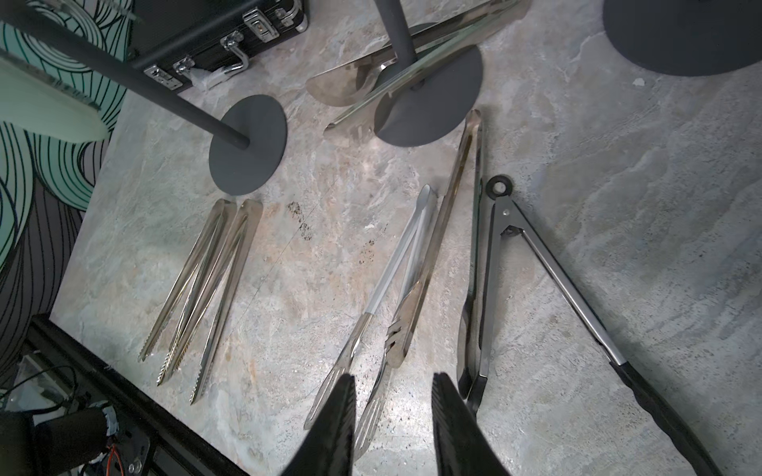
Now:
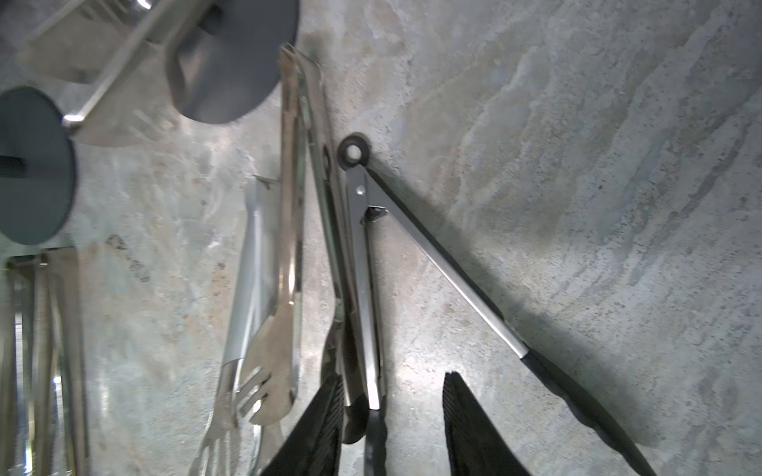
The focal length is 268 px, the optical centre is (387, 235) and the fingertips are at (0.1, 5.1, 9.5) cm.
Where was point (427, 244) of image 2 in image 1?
[553, 263]
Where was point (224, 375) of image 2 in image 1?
[359, 323]
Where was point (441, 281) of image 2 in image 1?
[551, 296]
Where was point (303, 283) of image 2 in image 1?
[434, 270]
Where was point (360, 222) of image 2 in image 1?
[500, 235]
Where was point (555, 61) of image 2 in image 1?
[672, 159]
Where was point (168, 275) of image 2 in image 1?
[326, 239]
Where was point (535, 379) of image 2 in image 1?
[623, 395]
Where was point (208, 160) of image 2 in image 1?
[384, 168]
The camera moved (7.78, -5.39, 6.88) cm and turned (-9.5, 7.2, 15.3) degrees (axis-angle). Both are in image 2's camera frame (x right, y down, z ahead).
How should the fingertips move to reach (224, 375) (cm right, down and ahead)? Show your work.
Same point in image 1: (359, 323)
Lens distortion: small
Without the rotation = (359, 323) rotated by (9.5, -7.2, -15.3) degrees = (345, 286)
Disparity in x = 345 − 224 = 121 px
Pixels from centre = 345 − 387 = -42 px
Depth = (focal length × move right − pixels from centre × move ahead) / disparity = (268 × 7.78 − (-42) × 6.88) / 121 = (2085.04 − (-288.96)) / 121 = 2374 / 121 = 19.6 cm
Right of the camera ≈ -12.0 cm
Down from the camera ≈ 9.7 cm
Offset = (right, down, depth) − fingertips = (-12.0, 9.7, 19.6) − (0.1, 5.1, 9.5) = (-12.1, 4.6, 10.1) cm
Between the fingers? no
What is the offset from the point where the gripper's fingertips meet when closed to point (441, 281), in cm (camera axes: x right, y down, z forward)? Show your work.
Same point in image 1: (551, 296)
Lens distortion: small
Without the rotation = (551, 296) rotated by (9.5, -7.2, -15.3) degrees = (510, 211)
Disparity in y = 211 − 281 = -70 px
Pixels from centre = 211 − 235 = -24 px
Depth = (focal length × move down − pixels from centre × move ahead) / disparity = (268 × (-5.39) − (-24) × 6.88) / (-70) = (-1444.52 − (-165.12)) / (-70) = -1279.4 / (-70) = 18.3 cm
Right of the camera ≈ 3.7 cm
Down from the camera ≈ 2.9 cm
Offset = (right, down, depth) − fingertips = (3.7, 2.9, 18.3) − (0.1, 5.1, 9.5) = (3.6, -2.2, 8.8) cm
Between the fingers? no
